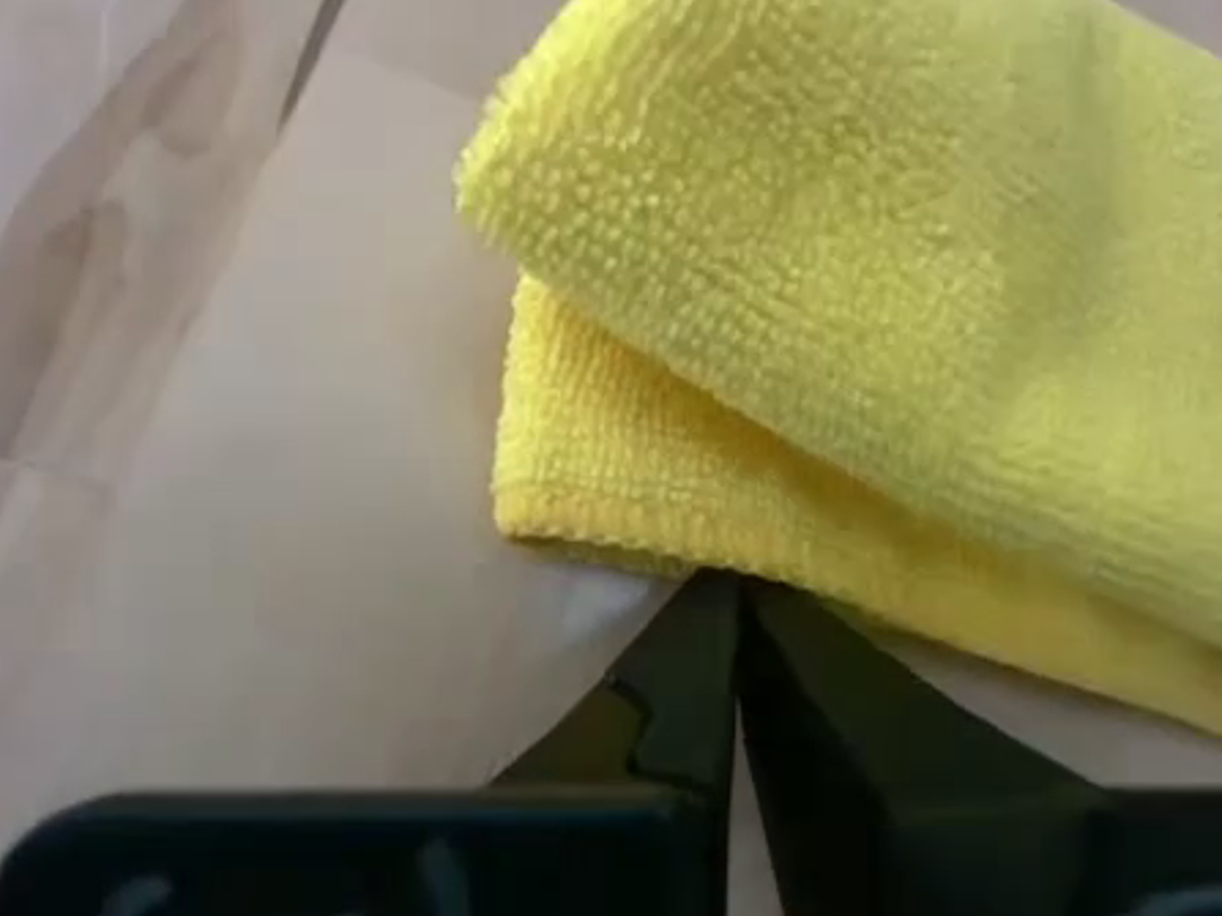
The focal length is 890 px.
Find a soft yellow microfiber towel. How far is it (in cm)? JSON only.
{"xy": [1015, 348], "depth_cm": 9.1}
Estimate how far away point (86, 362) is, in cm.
9.6
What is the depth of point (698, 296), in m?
0.080
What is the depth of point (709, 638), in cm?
8.4
